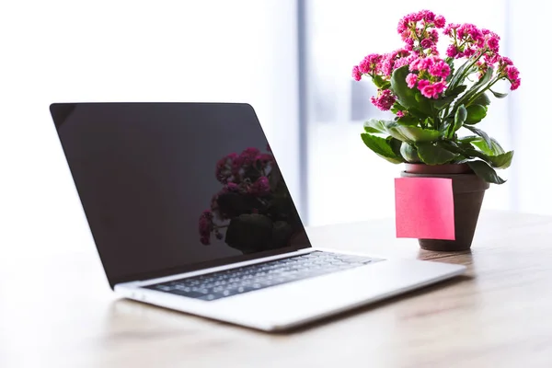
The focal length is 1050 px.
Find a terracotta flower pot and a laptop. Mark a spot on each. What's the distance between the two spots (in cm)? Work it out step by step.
Terracotta flower pot: pixel (462, 202), depth ≈ 131.2 cm
Laptop: pixel (212, 217), depth ≈ 118.5 cm
Offset across the image ≈ 30.4 cm
Depth offset = 131.2 - 118.5 = 12.7 cm
Distance = sqrt(offset across the image^2 + depth offset^2) = sqrt(30.4^2 + 12.7^2) = 32.9 cm
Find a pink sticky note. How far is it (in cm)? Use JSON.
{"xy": [424, 208], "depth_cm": 131.5}
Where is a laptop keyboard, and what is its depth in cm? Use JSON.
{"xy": [260, 275], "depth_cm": 110.3}
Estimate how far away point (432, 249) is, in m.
1.325
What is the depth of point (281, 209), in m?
1.255
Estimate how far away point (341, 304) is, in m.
1.005
